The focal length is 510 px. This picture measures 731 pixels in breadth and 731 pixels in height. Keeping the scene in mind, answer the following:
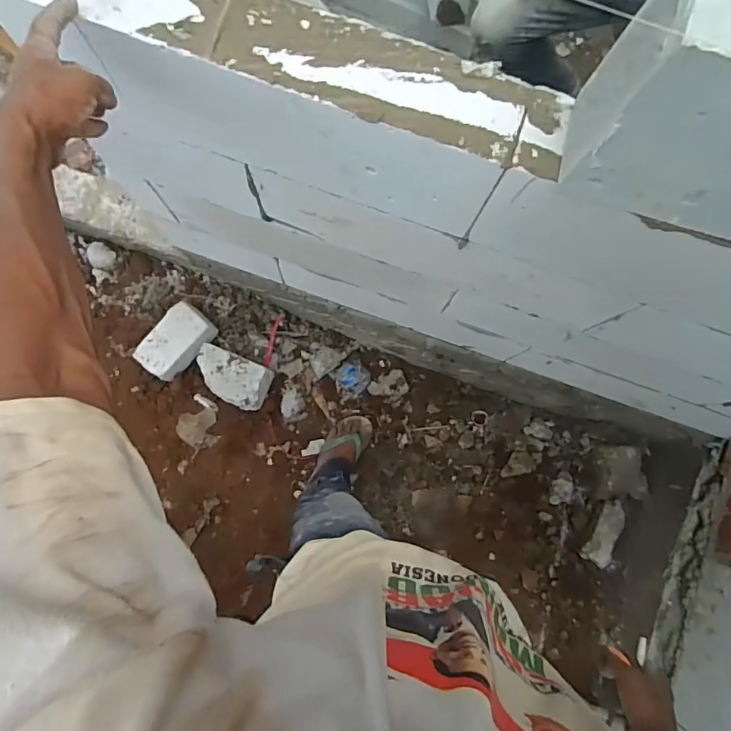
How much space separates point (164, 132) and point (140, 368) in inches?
34.22

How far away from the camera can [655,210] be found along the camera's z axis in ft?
1.615

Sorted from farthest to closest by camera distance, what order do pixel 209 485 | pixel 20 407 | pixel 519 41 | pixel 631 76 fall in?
pixel 209 485
pixel 519 41
pixel 631 76
pixel 20 407

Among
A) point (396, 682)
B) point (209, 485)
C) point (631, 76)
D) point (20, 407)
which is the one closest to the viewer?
point (396, 682)

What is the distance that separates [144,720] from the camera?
0.546 feet

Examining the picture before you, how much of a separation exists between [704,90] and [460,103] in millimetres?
240

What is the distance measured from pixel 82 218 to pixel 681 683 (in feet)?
6.282

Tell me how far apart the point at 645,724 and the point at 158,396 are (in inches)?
50.32

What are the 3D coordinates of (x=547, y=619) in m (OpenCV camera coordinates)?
(0.505, 0.705, 1.408)

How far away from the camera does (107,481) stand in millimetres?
275

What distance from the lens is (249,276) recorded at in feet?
4.388

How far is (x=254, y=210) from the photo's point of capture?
2.853ft

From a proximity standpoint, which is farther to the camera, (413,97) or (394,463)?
(394,463)

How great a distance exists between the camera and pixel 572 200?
0.536 meters

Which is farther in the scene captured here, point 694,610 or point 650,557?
point 650,557

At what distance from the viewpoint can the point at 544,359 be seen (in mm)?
1185

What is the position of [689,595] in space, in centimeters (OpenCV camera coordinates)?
(80.2, 57.1, 125.8)

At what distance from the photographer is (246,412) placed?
144.9 cm

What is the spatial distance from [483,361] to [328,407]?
1.572 ft

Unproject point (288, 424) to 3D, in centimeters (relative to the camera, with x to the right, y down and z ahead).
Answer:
(-22.7, 17.4, 150.3)

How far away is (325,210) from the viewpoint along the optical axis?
2.591 ft

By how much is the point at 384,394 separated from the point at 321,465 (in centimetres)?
28.2
